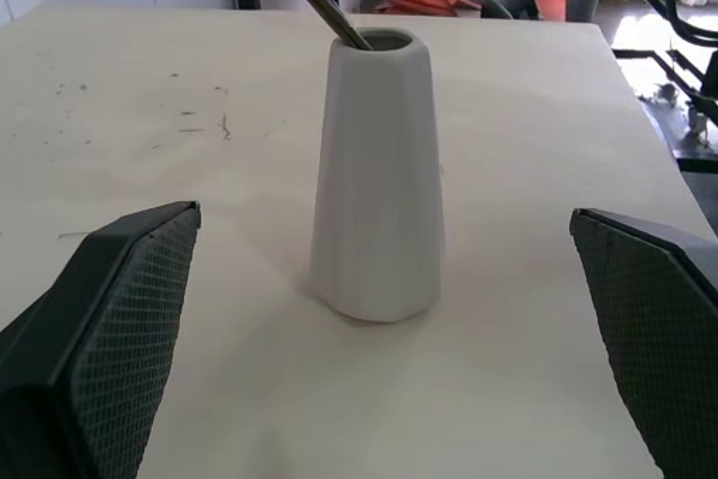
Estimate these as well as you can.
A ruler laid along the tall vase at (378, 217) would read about 14.1 cm.
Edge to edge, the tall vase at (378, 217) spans 5.8 cm.
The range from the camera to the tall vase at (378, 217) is 26.1 cm.
